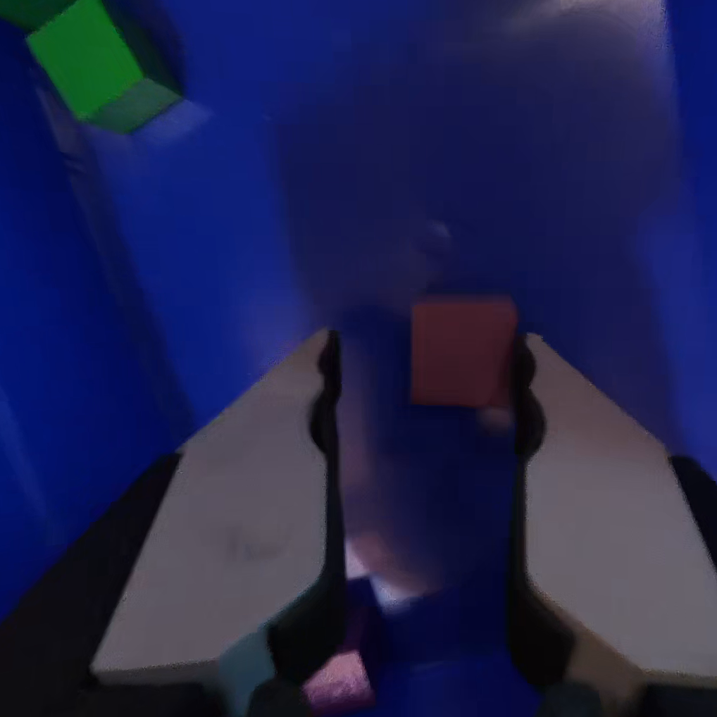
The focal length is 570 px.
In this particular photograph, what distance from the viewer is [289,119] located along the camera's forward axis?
0.156m

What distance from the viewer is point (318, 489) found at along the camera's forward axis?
8.7cm

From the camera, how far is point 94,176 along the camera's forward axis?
0.168 metres

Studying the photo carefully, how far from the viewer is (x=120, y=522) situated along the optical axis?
0.084 metres

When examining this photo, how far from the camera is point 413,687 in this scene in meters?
0.177

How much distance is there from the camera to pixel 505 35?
5.58 inches

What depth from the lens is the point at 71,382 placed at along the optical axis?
0.483ft

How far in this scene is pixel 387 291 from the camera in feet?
0.527

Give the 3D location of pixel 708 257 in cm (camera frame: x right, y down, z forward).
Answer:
(9.4, -2.7, 14.2)

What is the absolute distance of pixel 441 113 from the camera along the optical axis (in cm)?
14.8
